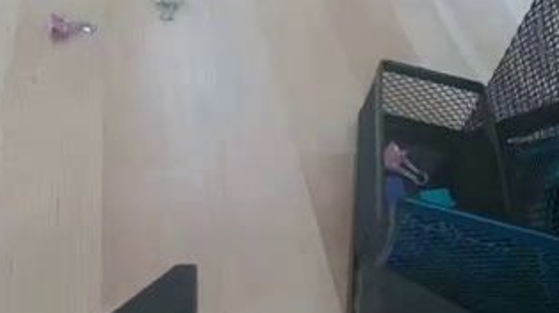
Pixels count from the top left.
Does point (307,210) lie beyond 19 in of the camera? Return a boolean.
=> false
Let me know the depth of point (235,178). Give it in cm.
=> Maybe 26.9 cm.
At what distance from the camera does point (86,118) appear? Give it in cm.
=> Looks like 27.6 cm.
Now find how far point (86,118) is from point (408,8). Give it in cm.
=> The distance is about 24.0 cm.
